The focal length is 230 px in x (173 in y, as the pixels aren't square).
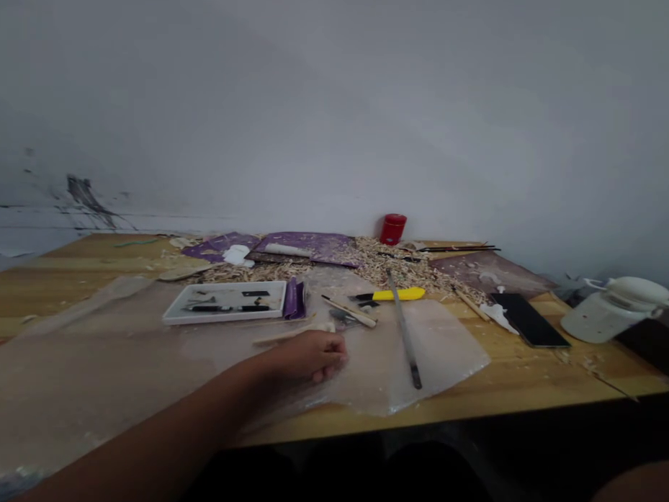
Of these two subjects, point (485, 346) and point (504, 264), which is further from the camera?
point (504, 264)

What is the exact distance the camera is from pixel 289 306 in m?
0.423

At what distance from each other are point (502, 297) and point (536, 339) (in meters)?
0.155

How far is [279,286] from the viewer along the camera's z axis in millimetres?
497

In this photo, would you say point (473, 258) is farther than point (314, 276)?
Yes

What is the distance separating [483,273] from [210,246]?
2.476ft

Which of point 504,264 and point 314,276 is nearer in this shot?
point 314,276

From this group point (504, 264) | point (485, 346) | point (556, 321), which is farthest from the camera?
point (504, 264)

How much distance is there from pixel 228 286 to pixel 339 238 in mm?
356

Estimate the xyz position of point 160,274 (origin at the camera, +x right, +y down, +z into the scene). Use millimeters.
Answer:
(-369, 67, 547)

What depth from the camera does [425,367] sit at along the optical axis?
12.74 inches

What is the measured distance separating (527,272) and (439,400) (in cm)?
55.9

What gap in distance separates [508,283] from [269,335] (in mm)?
580

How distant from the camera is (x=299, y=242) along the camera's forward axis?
677 mm

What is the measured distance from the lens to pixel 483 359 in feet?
1.081

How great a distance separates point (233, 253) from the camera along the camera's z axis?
599mm

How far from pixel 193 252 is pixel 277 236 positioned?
0.693 ft

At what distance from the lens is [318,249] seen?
636 mm

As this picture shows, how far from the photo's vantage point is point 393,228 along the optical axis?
68.2cm

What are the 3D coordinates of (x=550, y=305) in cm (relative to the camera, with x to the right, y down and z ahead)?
(49.7, 16.8, 45.3)

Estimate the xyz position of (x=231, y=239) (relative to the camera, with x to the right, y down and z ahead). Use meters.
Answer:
(-0.292, -0.044, 0.703)

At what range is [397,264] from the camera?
0.593 m

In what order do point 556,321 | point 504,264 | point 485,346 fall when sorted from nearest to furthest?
point 485,346, point 556,321, point 504,264
